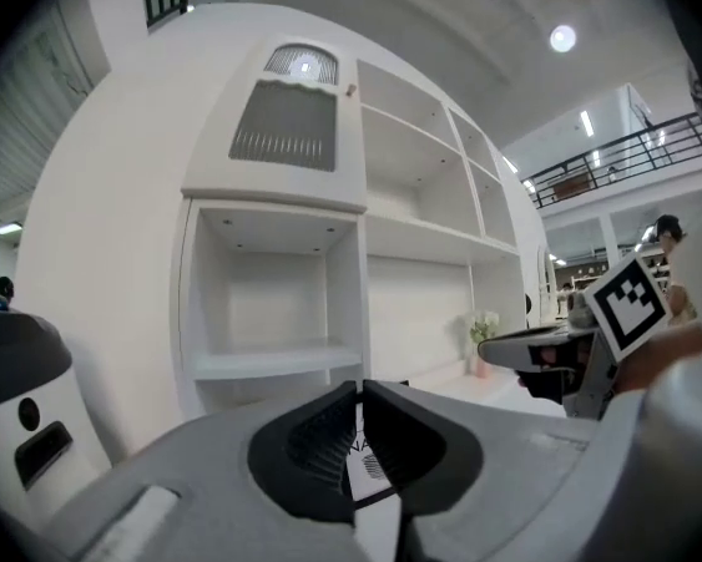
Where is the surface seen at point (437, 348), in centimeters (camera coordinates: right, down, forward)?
(33.7, 26.5, 67.1)

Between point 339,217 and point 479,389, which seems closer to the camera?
point 339,217

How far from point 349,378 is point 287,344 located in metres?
0.175

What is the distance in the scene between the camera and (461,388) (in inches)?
22.05

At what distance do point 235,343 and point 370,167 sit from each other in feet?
2.309

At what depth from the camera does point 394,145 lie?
51.2cm

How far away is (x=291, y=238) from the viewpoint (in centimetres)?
39.5

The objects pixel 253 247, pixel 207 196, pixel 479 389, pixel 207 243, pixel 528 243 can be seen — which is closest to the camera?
pixel 207 196

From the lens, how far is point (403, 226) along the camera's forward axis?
0.384 m

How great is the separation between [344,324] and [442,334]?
50.7cm

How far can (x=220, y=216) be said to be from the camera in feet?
0.879

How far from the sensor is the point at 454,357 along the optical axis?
0.701 m

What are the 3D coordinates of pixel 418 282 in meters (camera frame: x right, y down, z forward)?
(0.252, 0.004, 0.680)

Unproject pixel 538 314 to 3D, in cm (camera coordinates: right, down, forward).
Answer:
(159.2, 27.7, 117.1)

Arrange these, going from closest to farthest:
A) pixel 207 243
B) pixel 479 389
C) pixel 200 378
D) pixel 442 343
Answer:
pixel 200 378, pixel 207 243, pixel 479 389, pixel 442 343

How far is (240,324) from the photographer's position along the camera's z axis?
0.443 meters

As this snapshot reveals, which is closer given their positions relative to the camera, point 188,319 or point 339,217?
point 188,319

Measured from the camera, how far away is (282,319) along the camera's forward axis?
483 mm

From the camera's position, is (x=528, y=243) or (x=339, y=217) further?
(x=528, y=243)

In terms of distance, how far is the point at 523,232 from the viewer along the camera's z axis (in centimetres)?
122.7

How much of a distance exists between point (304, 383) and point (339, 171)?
51.9 centimetres

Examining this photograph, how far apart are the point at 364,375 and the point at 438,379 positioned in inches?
19.83

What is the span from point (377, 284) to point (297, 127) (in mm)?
474
